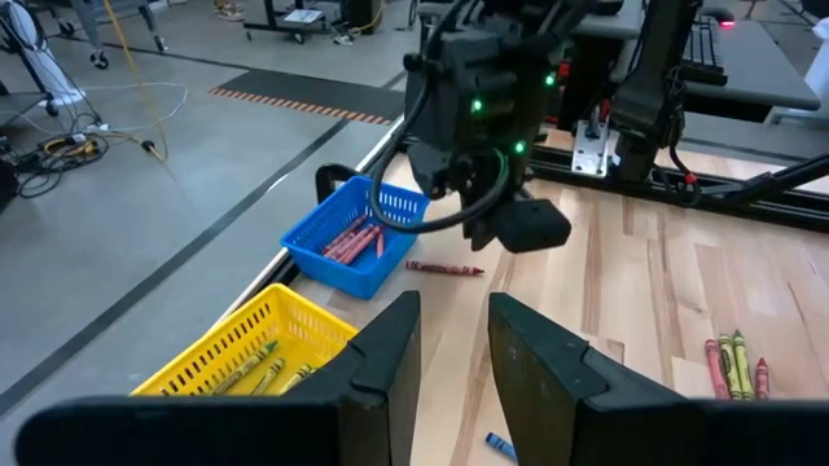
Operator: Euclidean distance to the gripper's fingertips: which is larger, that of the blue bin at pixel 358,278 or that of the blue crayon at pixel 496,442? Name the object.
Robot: the blue bin
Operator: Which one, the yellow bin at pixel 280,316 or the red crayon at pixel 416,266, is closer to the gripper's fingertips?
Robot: the yellow bin
